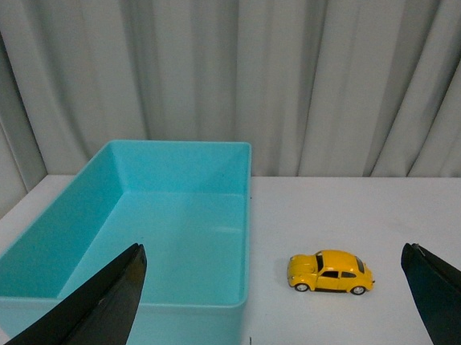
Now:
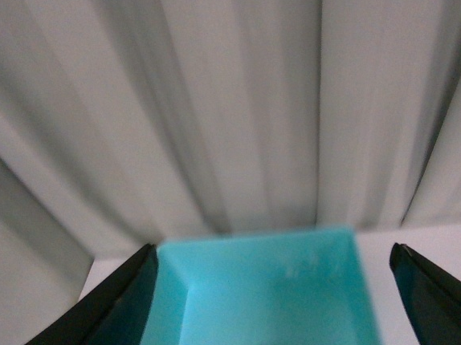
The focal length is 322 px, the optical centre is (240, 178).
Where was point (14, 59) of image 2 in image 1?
[62, 10]
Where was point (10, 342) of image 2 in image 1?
out of view
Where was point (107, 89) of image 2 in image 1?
[113, 36]
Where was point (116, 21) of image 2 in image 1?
out of view
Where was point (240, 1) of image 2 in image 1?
[198, 2]
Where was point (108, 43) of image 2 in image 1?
[122, 8]
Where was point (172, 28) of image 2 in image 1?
[159, 8]
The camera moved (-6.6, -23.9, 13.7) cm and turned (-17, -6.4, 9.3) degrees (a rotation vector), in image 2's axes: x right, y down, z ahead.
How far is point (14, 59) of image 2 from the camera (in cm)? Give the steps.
Same point in image 1: (62, 10)
Lens distortion: small
With the camera's turn undone = (62, 10) rotated by (17, 6.4, -9.3) degrees = (39, -84)
Shift in y = -84 - 59 = -143 px
Pixels from centre = -84 - 178 = -262 px
Depth = (focal length × move down - pixels from centre × move ahead) / shift = (322 × (-23.9) - (-262) × 13.7) / (-143) = (-7695.8 - (-3589.4)) / (-143) = -4106.4 / (-143) = 28.7 cm
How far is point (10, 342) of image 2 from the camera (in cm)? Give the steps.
Same point in image 1: out of view, so can't triangulate
Estimated depth ≈ 38.3 cm
